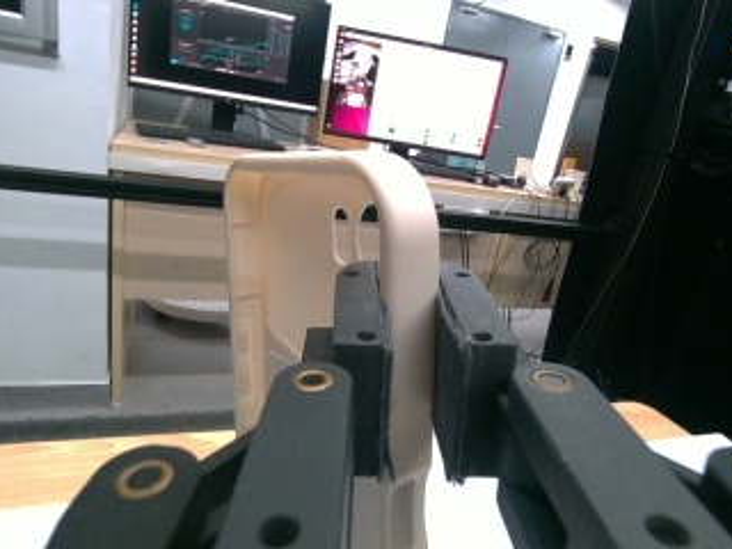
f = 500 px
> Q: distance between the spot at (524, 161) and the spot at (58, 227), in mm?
1792 millimeters
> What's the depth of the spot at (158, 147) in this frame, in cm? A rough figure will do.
127 centimeters
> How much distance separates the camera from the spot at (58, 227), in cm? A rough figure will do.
121 centimeters
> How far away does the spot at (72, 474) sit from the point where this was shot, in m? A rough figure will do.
0.40 meters
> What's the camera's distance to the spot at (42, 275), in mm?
1232 millimeters
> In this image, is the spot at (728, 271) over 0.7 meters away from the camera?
yes
